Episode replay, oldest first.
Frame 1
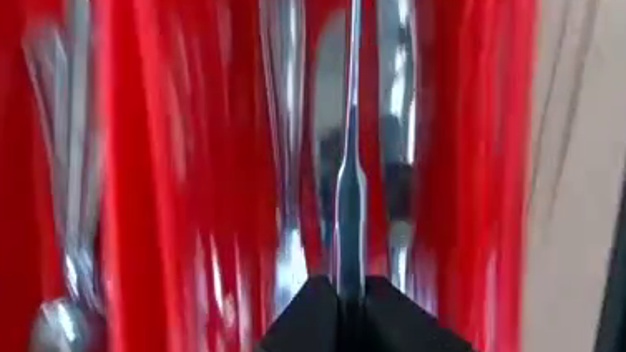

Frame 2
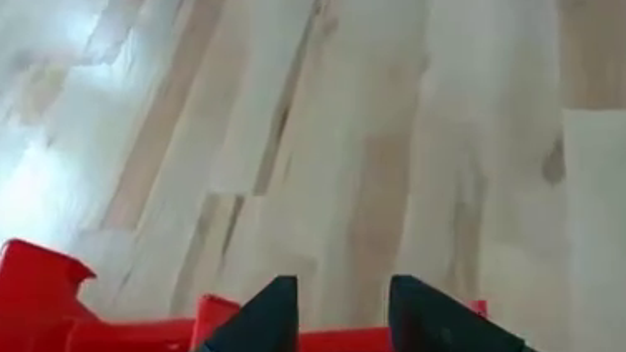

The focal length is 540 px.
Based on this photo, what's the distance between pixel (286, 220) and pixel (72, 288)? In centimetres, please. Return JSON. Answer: {"result_cm": 13.2}
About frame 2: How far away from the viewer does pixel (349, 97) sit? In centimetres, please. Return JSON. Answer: {"result_cm": 39.1}
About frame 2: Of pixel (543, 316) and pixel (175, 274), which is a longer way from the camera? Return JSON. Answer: {"result": "pixel (175, 274)"}
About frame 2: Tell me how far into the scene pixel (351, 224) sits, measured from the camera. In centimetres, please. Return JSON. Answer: {"result_cm": 33.1}
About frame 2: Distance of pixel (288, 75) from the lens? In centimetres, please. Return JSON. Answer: {"result_cm": 41.7}
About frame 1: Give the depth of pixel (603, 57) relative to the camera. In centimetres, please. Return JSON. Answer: {"result_cm": 22.2}
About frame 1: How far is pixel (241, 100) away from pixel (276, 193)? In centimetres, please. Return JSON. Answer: {"result_cm": 4.1}
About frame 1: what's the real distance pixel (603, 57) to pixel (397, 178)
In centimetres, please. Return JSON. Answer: {"result_cm": 9.6}
